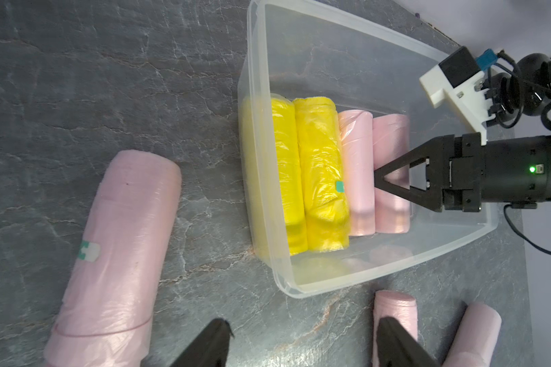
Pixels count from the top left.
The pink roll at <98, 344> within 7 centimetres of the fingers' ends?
Nope
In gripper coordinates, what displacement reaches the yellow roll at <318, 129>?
Right 1.9 centimetres; up 4.6 centimetres; forward 16.2 centimetres
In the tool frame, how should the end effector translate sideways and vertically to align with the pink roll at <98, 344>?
Left 11.4 centimetres; down 3.9 centimetres
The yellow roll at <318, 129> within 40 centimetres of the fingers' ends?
Yep
